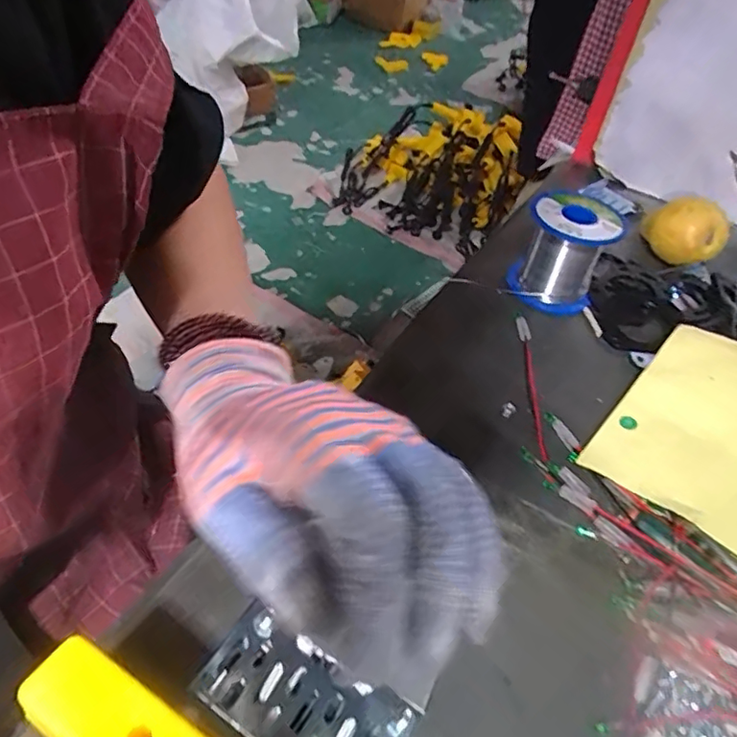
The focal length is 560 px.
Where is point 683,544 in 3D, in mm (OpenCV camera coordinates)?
(155, 86, 275)

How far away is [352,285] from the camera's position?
163.0 cm

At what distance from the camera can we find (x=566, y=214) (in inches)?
15.75

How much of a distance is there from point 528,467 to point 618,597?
7.8 cm

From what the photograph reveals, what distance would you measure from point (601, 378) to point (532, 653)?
7.46 inches

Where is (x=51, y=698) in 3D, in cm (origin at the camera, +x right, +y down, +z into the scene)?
(-9.8, 10.2, 17.4)

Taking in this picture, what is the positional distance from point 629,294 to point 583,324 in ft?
0.189

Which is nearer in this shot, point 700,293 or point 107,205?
point 107,205

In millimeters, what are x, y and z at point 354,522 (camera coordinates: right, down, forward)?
(-4, 44, 160)

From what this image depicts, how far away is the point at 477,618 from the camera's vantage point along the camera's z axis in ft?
0.592

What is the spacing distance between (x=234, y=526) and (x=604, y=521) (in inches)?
7.81

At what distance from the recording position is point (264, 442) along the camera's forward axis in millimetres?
184

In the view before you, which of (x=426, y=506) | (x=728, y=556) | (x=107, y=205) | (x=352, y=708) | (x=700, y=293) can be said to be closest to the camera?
(x=426, y=506)

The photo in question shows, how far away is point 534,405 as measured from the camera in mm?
346

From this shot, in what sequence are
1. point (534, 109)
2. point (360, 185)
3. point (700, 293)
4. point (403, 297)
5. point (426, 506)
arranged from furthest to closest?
point (360, 185)
point (403, 297)
point (534, 109)
point (700, 293)
point (426, 506)

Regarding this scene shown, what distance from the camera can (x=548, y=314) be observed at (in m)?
0.415

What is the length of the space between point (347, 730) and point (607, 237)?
33.2 centimetres

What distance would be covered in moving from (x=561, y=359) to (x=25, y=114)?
12.80 inches

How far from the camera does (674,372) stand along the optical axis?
1.144 ft

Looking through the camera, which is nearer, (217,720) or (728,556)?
(217,720)

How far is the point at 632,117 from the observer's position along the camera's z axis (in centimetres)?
68.0

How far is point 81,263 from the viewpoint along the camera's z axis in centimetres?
21.6

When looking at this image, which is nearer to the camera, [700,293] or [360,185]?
[700,293]
